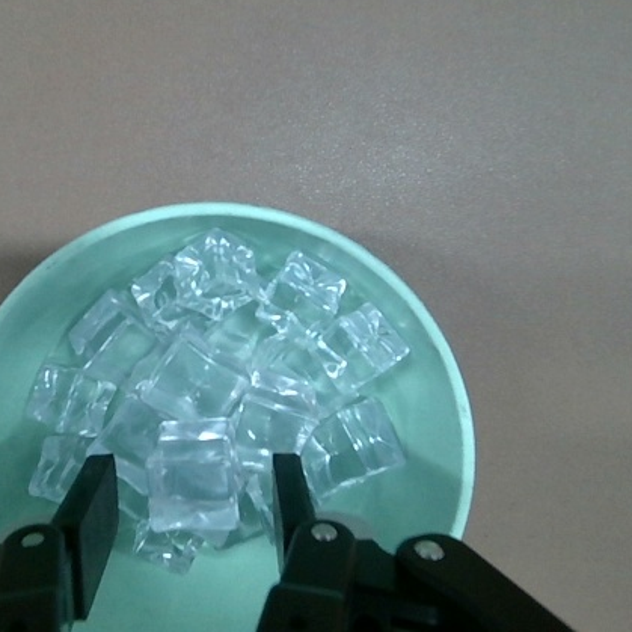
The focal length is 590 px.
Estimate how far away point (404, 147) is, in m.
0.194
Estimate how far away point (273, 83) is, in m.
0.194
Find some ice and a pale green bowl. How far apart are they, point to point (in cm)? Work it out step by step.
Ice: at (353, 444), depth: about 17.2 cm
Pale green bowl: at (414, 500), depth: about 16.0 cm
Difference across the image: about 1.9 cm
Depth difference = 17.2 - 16.0 = 1.2 cm
Total distance = sqrt(difference across the image^2 + depth difference^2) = sqrt(1.9^2 + 1.2^2) = 2.2 cm
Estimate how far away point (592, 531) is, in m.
0.203
